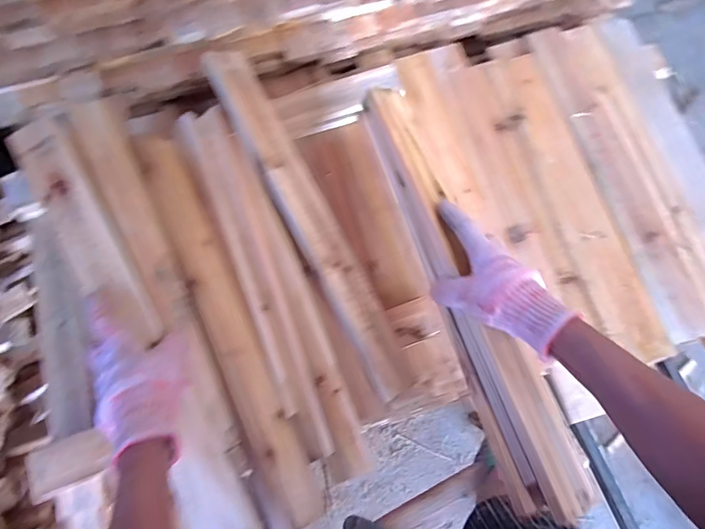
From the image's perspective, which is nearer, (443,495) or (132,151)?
(132,151)

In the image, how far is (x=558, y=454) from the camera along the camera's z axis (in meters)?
0.438

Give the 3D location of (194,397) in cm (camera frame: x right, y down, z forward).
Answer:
(-15.9, 13.5, 46.8)

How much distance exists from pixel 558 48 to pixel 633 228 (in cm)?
29.4

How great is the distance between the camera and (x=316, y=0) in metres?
0.613

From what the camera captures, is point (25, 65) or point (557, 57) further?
point (557, 57)

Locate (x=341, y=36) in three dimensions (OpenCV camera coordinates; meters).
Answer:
(-0.016, -0.338, 0.687)

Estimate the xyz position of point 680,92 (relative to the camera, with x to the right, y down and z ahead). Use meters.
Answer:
(1.452, -0.758, 2.051)

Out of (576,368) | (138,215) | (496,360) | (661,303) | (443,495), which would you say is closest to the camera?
(576,368)

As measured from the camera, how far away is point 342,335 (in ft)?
1.823

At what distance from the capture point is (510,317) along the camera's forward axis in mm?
430

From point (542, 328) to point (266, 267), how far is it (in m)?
0.323

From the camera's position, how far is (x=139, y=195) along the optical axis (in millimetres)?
556

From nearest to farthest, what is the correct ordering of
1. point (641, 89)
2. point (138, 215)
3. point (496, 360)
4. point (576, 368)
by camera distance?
point (576, 368) < point (496, 360) < point (138, 215) < point (641, 89)

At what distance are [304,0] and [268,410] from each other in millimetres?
519

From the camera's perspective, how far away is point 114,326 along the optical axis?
0.463m

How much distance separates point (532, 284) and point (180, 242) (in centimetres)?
39.5

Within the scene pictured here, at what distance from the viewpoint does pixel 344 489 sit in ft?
5.229

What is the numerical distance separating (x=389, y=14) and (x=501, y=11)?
0.595 feet

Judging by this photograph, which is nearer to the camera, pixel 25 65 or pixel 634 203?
pixel 25 65

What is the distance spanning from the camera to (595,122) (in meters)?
0.673

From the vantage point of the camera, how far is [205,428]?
0.461 m

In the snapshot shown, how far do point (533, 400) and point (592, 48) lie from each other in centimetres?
55.8
